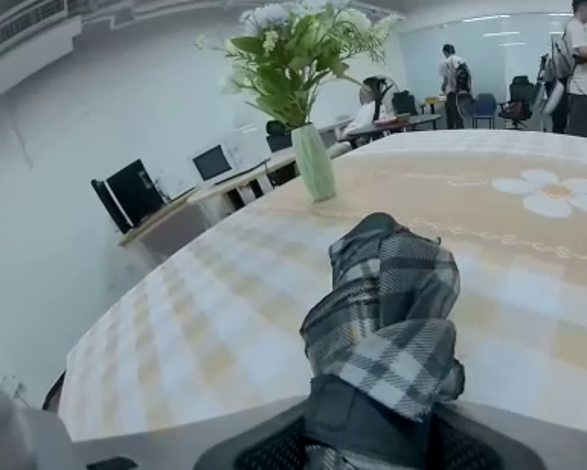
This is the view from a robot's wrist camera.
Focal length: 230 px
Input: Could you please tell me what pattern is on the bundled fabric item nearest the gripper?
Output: It has a plaid pattern in dark and light tones.
Input: The point at 293,81 farther than the point at pixel 388,315 by? Use centimeters. Leave out the unit.
Output: 22.0
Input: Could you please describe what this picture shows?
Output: A bundled dark plaid fabric item lies at the gripper on a table with a patterned tablecloth and a vase of flowers, in a room with desks, monitors and a few people in the background.
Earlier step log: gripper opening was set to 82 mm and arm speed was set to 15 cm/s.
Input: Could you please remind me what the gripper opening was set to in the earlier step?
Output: The gripper opening was set to 82 mm.
Input: Please report the distance between the lens and the point at 435,106. Use centimeters. Leave out the unit.
Output: 340.1
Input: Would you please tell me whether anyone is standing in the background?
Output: Yes, there is.
